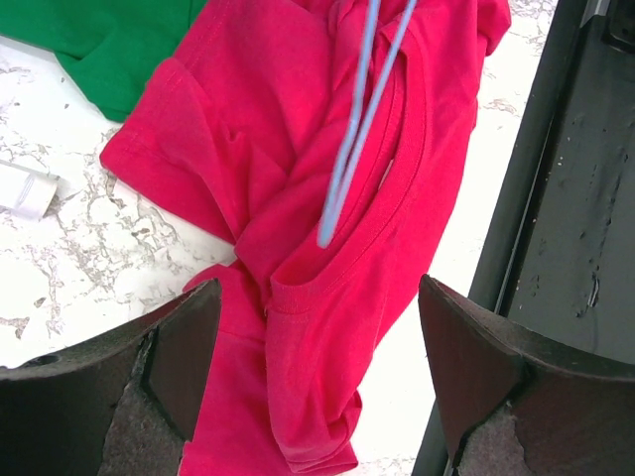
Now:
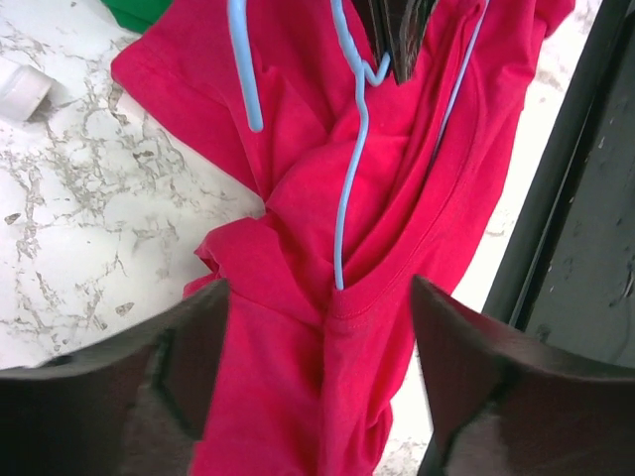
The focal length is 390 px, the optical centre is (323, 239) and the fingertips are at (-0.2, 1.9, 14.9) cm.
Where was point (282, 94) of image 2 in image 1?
[251, 156]
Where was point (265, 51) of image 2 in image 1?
[231, 120]
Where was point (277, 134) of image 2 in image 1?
[250, 193]
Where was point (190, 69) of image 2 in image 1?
[167, 148]
